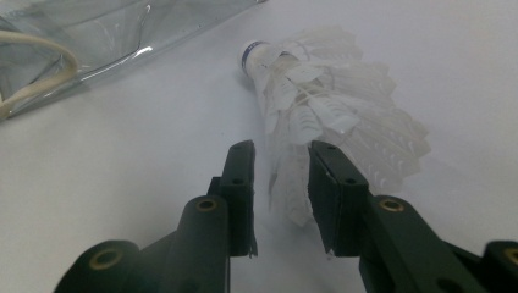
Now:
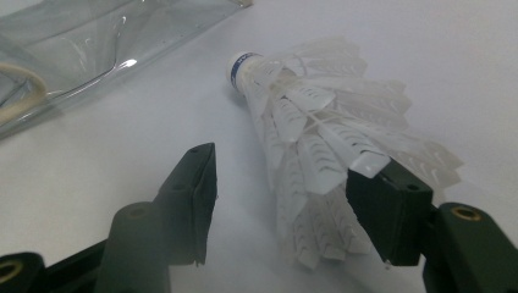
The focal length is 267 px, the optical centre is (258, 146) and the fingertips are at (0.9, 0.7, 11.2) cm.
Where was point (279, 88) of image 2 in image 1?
[281, 70]
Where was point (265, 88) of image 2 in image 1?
[268, 68]
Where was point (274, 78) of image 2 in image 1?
[276, 59]
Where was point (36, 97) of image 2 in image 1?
[68, 72]
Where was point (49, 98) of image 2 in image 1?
[79, 74]
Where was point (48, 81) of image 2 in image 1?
[79, 59]
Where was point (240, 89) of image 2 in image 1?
[249, 74]
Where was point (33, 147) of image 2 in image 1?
[64, 116]
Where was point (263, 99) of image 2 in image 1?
[265, 77]
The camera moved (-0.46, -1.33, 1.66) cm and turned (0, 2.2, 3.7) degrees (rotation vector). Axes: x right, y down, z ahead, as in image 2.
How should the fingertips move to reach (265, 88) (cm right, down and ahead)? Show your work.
Match in image 1: (268, 68)
Lens distortion: small
Without the rotation = (268, 68) rotated by (0, -2.2, -3.7) degrees = (253, 68)
Disparity in y = 68 - 88 = -20 px
Pixels from centre = 68 - 146 = -78 px
Depth = (focal length × move down - pixels from centre × move ahead) / disparity = (267 × (-1.33) - (-78) × 1.66) / (-20) = (-355.11 - (-129.48)) / (-20) = -225.63 / (-20) = 11.3 cm
Right of the camera = (x - centre x) × depth / focal length = (265 - 258) × 11.3 / 267 = 0.3 cm
Down from the camera = (y - centre y) × depth / focal length = (88 - 146) × 11.3 / 267 = -2.5 cm
Offset = (right, down, depth) - fingertips = (0.3, -2.5, 11.3) - (0.9, 0.7, 11.2) = (-0.6, -3.2, 0.1) cm
Is that point where the fingertips would close? no
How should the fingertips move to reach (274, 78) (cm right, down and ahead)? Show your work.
Match in image 1: (276, 59)
Lens distortion: small
Without the rotation = (276, 59) rotated by (0, -2.2, -3.7) degrees = (260, 58)
Disparity in y = 58 - 78 = -20 px
Pixels from centre = 58 - 146 = -88 px
Depth = (focal length × move down - pixels from centre × move ahead) / disparity = (267 × (-1.33) - (-88) × 1.66) / (-20) = (-355.11 - (-146.08)) / (-20) = -209.03 / (-20) = 10.5 cm
Right of the camera = (x - centre x) × depth / focal length = (274 - 258) × 10.5 / 267 = 0.6 cm
Down from the camera = (y - centre y) × depth / focal length = (78 - 146) × 10.5 / 267 = -2.7 cm
Offset = (right, down, depth) - fingertips = (0.6, -2.7, 10.5) - (0.9, 0.7, 11.2) = (-0.3, -3.4, -0.7) cm
Is that point where the fingertips would close? no
